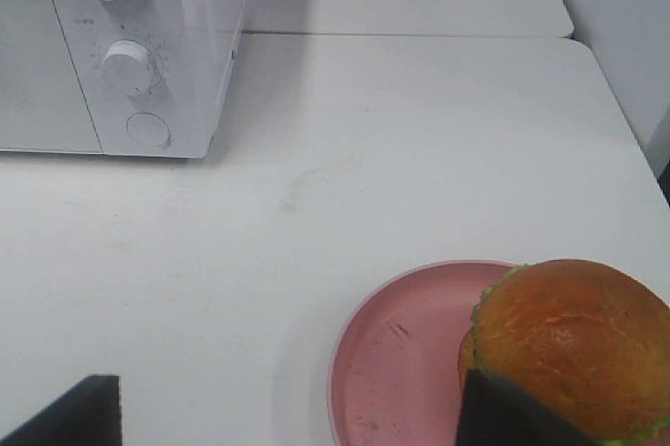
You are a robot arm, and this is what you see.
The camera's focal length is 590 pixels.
Sideways, where's the round pink plate located at (396,390) compared to the fingertips?
A) left by 0.073 m
B) right by 0.073 m
B
tell me up or down in the wrist image to point at the microwave located at (63,71)
A) up
B) down
A
Would the round pink plate located at (396,390) remain out ahead of the end effector after it moves 0.5 m forward?
A) Yes
B) No
B
How far away along the pointing direction is the microwave located at (63,71) from the gripper fingertips?
A) 0.243 m
B) 0.390 m
B
Need depth of the burger located at (576,338) from the camera.
A) 0.293 m
B) 0.605 m
A
The gripper needs to line up with the burger located at (576,338); what side-to-side move does that take?
A) left by 0.144 m
B) right by 0.144 m
B
